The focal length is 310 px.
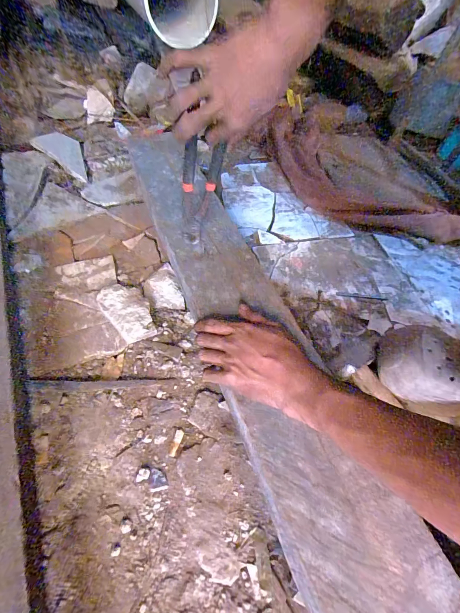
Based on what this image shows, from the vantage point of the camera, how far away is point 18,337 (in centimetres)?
45.7

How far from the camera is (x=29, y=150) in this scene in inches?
28.13

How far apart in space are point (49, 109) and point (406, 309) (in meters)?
1.078

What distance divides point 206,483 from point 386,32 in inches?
45.88

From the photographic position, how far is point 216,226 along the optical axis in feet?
1.693

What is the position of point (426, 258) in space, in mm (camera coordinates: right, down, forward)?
(411, -99, 637)

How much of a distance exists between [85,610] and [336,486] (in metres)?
0.268

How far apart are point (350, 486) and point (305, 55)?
1088 millimetres

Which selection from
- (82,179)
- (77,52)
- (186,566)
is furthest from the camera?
(77,52)

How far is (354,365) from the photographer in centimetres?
41.7

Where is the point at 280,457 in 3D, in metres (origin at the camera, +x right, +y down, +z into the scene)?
(0.050, 0.150, 0.303)

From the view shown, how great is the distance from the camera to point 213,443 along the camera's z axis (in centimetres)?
38.1

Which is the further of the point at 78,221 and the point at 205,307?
the point at 78,221

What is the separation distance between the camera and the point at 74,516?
331 millimetres

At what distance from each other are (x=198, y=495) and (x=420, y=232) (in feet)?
2.142

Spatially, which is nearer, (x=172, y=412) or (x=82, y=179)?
(x=172, y=412)

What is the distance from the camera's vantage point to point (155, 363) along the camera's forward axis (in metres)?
0.444

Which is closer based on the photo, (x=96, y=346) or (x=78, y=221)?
(x=96, y=346)

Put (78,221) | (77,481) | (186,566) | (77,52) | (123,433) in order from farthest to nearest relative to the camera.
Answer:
1. (77,52)
2. (78,221)
3. (123,433)
4. (77,481)
5. (186,566)

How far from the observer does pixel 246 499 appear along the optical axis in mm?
353

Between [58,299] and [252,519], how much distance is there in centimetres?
42.9

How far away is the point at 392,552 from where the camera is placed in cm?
26.3

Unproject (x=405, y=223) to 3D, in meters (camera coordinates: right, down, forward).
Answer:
(0.373, -0.177, 0.649)
